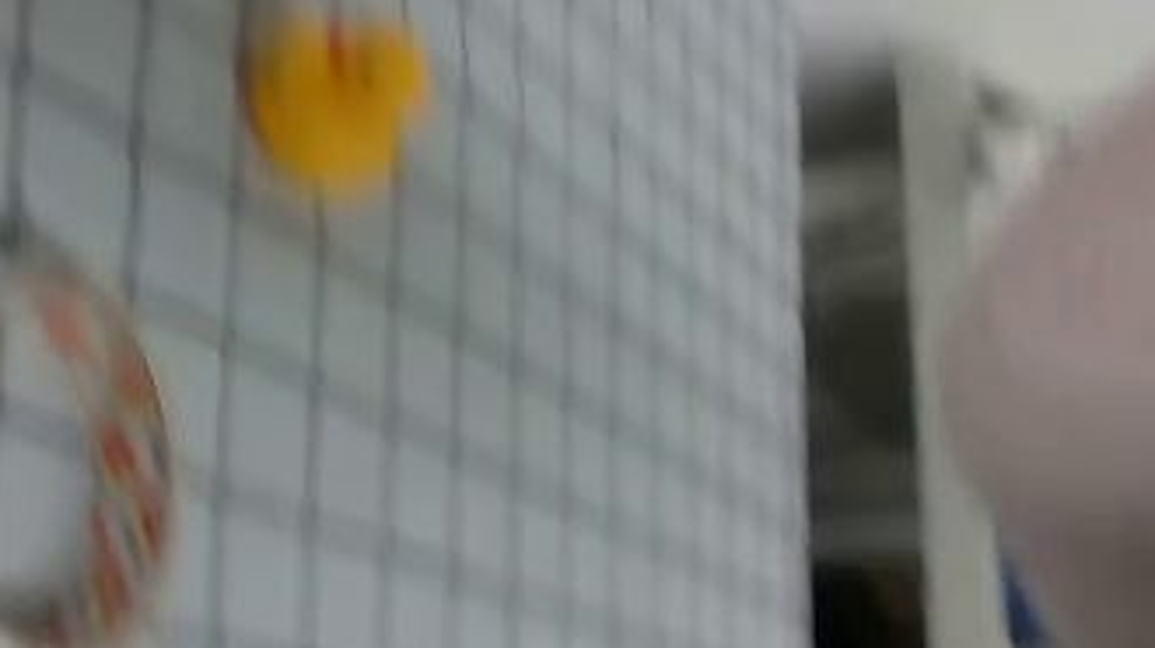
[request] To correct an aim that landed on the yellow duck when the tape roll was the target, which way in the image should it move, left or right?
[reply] left
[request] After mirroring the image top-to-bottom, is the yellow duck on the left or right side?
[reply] left
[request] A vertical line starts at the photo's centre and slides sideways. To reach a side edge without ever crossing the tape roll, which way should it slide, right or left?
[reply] right
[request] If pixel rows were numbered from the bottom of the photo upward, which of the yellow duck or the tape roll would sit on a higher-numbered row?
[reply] the yellow duck
